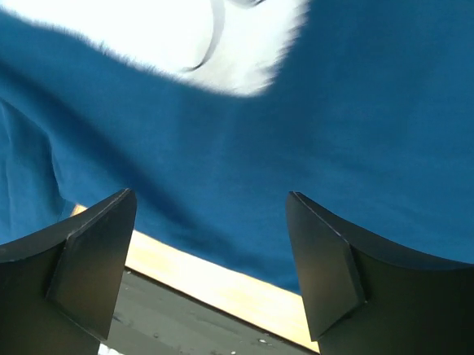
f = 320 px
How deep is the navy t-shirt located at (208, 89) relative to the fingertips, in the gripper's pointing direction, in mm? Around 66 mm to go.
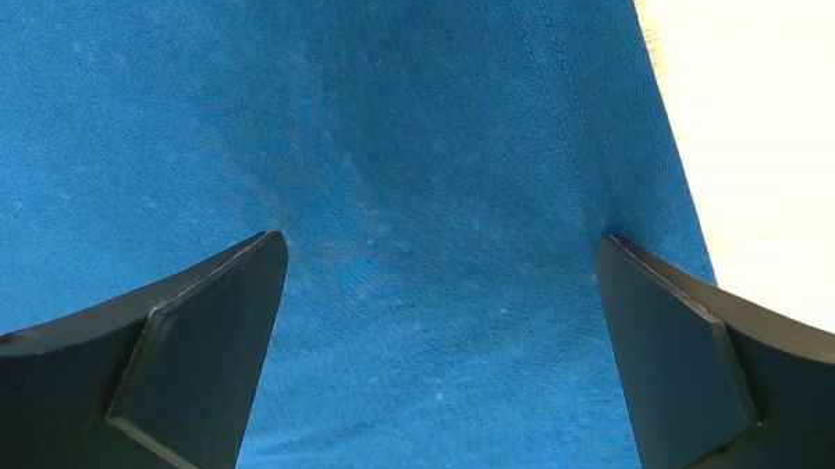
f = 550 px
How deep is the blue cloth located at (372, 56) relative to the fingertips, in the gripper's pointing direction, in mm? Around 33 mm to go.
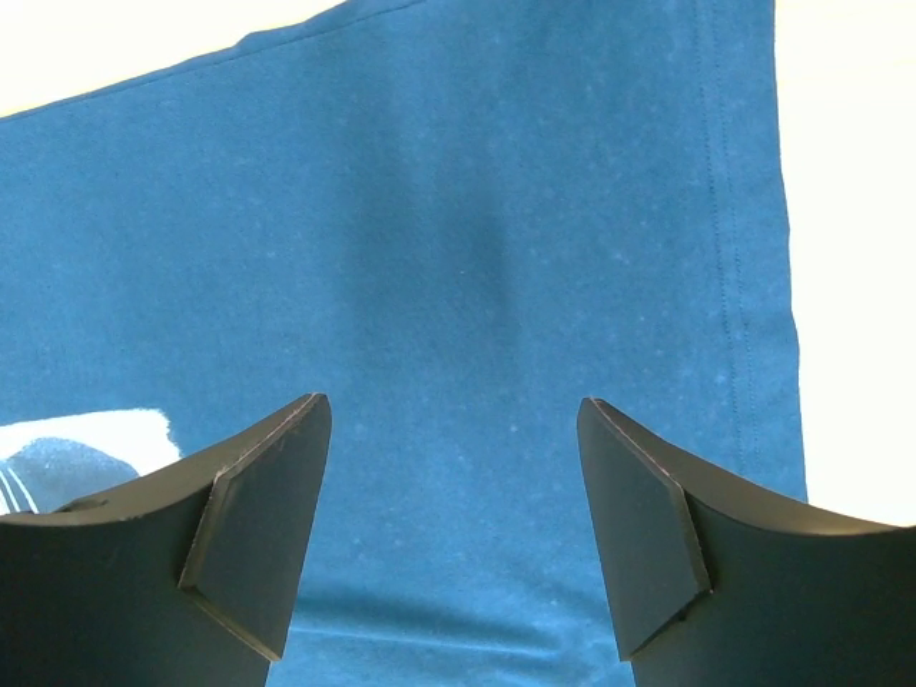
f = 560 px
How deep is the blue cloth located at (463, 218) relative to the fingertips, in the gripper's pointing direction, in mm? Around 95 mm to go.
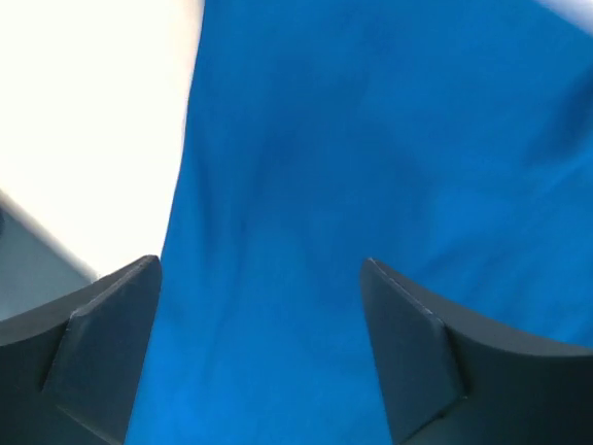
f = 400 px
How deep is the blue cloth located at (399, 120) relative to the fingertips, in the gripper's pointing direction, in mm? Around 150 mm to go.
